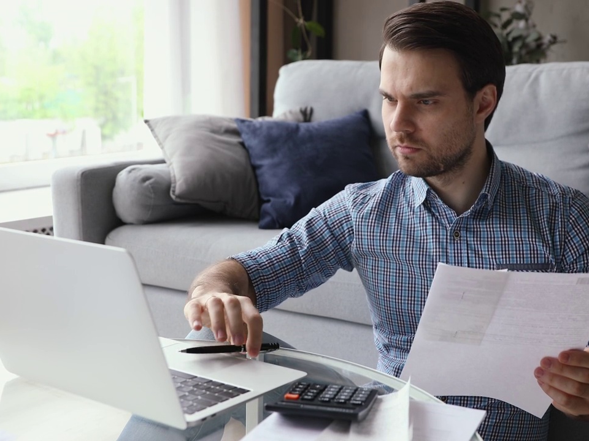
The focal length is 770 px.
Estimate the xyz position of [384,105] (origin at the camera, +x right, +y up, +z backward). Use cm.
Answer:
(15, 20, -129)

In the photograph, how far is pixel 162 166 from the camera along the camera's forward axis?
236 cm

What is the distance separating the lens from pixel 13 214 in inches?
109

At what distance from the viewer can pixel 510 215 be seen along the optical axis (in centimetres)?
125

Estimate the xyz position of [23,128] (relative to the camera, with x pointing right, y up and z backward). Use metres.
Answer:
(-1.15, 0.39, -3.30)

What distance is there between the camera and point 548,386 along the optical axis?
1005 mm

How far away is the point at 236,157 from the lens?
7.60 ft

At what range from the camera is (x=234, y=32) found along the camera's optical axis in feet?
12.1

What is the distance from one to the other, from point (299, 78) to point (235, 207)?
0.56m

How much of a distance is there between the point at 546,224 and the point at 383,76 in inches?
14.2

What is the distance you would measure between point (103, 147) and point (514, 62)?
1.91 m

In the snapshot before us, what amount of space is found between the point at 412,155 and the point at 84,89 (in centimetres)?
260

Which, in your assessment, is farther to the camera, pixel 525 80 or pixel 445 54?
pixel 525 80

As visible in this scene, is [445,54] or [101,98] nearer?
[445,54]

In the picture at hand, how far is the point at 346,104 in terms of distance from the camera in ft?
8.10

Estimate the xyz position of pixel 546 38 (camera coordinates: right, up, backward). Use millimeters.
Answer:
(1095, 791, -3300)

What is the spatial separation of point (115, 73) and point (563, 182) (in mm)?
2349

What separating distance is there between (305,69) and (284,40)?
1.76 metres

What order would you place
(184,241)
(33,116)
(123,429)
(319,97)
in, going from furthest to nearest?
1. (33,116)
2. (319,97)
3. (184,241)
4. (123,429)

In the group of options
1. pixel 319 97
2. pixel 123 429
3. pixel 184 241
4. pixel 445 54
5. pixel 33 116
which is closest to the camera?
pixel 123 429

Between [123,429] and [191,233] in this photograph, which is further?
[191,233]

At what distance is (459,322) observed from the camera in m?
0.98

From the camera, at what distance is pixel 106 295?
0.72 m
